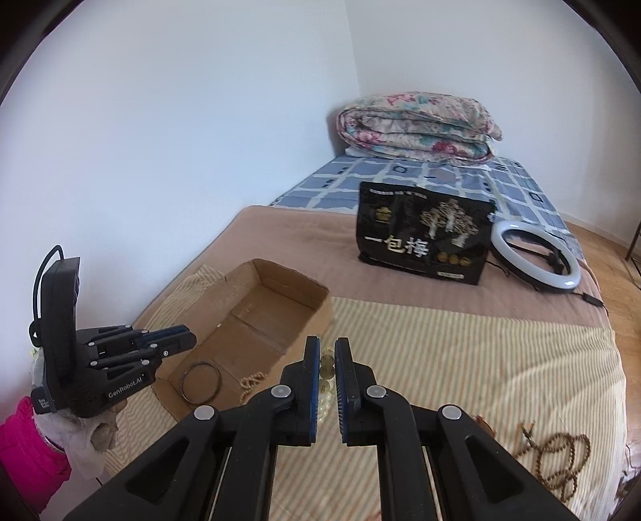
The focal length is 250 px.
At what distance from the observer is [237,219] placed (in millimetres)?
647

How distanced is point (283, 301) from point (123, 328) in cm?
25.6

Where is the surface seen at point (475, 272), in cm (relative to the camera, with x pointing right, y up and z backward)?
(25.8, 1.1, -36.0)

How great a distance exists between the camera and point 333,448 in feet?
0.75

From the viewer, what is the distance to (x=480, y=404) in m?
0.23

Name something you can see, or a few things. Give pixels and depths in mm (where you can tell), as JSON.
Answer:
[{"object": "folded quilt", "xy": [417, 128], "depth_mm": 866}, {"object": "black bag", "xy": [424, 236], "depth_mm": 383}, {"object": "dark bangle", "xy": [201, 381]}, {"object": "cream bead bracelet", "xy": [327, 366]}, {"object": "ring light", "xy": [537, 257]}]

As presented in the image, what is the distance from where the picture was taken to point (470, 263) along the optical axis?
0.35 metres

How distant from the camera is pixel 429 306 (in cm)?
36.3

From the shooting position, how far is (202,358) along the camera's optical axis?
335mm

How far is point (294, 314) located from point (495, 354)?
310 millimetres

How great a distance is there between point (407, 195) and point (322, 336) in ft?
0.85

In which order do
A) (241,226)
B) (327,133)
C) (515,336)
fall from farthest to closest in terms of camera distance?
(327,133), (241,226), (515,336)

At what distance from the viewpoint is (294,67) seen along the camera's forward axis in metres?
0.67

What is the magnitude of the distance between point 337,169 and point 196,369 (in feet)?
3.01

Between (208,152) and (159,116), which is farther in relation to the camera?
(208,152)

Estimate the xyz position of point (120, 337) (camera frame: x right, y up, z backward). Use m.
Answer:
(-0.193, -0.057, -0.173)

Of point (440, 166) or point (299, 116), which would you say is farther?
point (440, 166)

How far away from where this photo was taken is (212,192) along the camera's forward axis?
0.57 m
